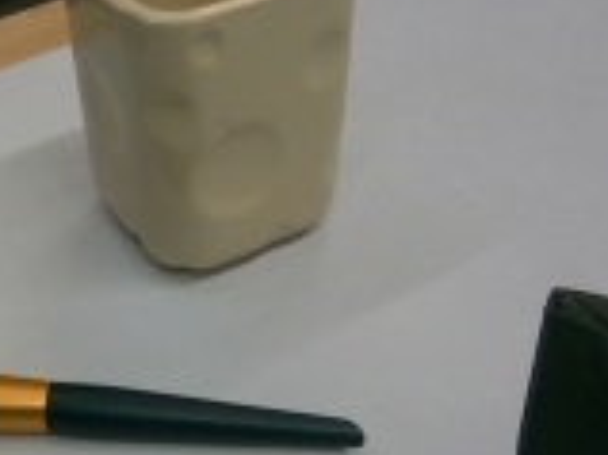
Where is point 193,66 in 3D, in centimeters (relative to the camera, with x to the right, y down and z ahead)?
(-3.5, -4.9, 25.6)

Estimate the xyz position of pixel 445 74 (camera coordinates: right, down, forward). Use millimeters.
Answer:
(66, -74, 438)

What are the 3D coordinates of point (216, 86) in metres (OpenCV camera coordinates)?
(-0.028, -0.044, 0.264)

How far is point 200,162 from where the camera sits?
0.279m

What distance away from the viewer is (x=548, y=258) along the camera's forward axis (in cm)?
33.5

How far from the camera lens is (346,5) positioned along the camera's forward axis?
11.08 inches

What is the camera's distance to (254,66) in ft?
0.883

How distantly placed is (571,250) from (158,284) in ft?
0.513

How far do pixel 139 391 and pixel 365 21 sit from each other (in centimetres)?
28.7

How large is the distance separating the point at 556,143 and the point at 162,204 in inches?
7.42

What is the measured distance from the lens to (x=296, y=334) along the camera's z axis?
0.298 m

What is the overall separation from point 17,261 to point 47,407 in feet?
0.293

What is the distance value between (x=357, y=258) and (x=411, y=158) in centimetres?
7.0

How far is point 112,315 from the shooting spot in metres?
0.300

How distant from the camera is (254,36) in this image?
26.3 cm

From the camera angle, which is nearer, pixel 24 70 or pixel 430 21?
pixel 24 70

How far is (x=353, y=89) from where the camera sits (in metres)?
0.425

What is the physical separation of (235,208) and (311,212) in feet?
0.126

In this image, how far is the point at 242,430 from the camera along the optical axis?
255 millimetres

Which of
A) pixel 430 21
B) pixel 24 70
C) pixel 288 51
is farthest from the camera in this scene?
pixel 430 21

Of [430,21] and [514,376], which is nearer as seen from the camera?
[514,376]

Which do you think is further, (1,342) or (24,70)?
(24,70)

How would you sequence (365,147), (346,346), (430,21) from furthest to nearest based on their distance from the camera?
(430,21), (365,147), (346,346)
